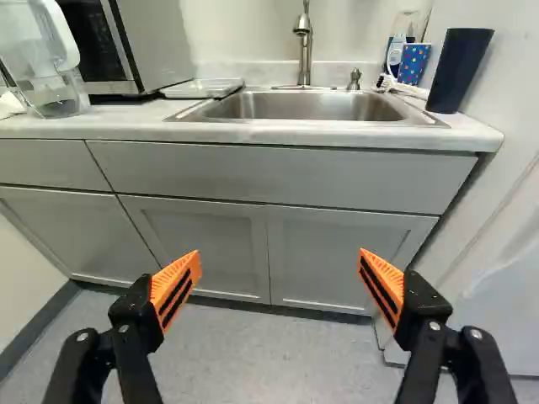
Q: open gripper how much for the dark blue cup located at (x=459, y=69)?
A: 79 mm.
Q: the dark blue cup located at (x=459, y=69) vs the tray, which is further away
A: The tray.
